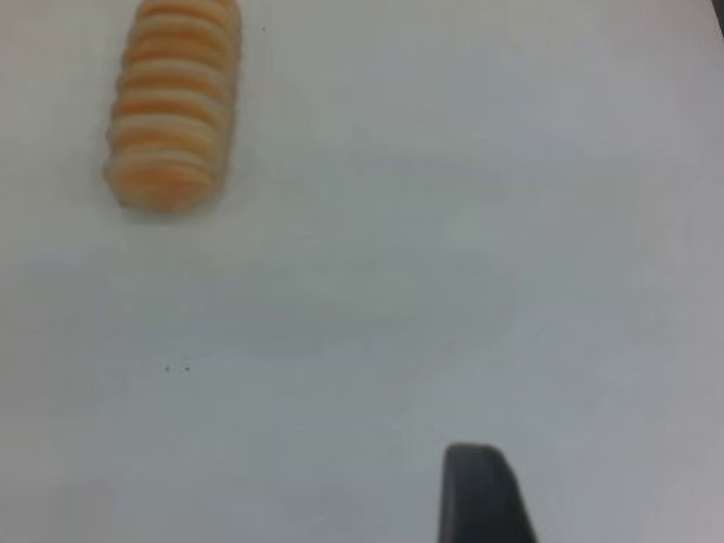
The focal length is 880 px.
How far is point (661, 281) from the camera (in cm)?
46.8
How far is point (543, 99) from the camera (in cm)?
51.7
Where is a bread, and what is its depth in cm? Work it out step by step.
Pixel: (177, 81)
Opposite edges: (118, 85), (234, 103)
Size in the image = sqrt((234 - 118)**2 + (103 - 85)**2) = 117 px
Physical size ~ 6.2 cm
Depth = focal length * physical size / size in the image = 880 * 6.2 / 117 = 46.6 cm
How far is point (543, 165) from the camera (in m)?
0.50
